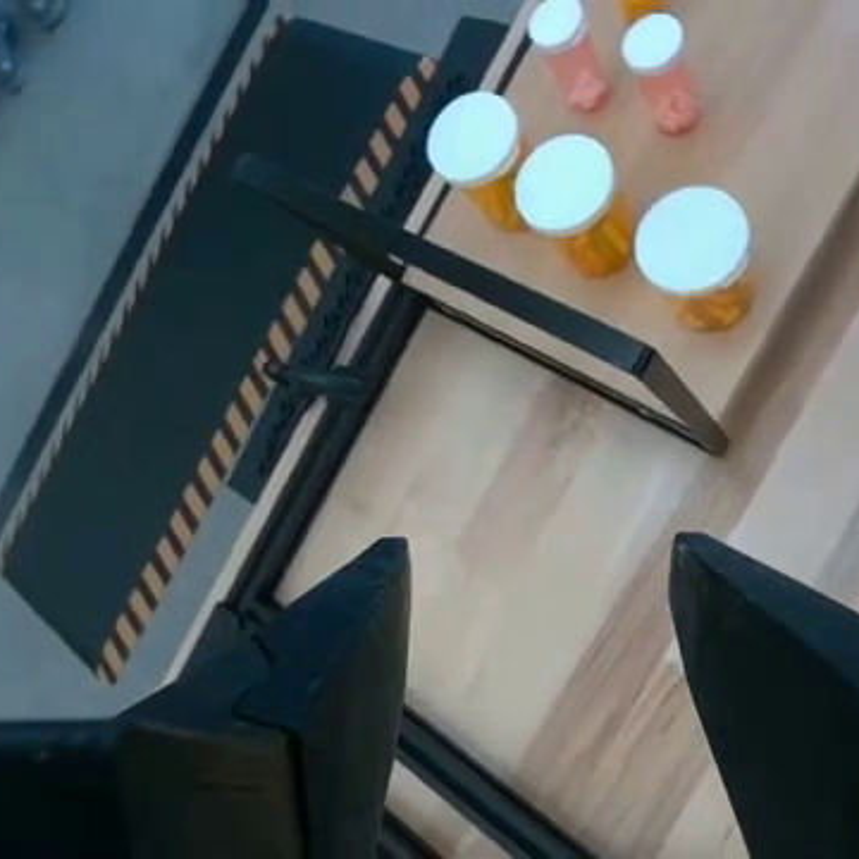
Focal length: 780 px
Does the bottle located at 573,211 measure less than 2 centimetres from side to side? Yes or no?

No

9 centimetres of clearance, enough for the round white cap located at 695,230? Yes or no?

Yes

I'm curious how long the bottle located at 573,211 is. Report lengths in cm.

About 7.1 centimetres

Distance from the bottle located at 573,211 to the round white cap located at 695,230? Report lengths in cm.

About 5.4 centimetres

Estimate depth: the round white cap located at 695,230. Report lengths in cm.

About 31.1 centimetres

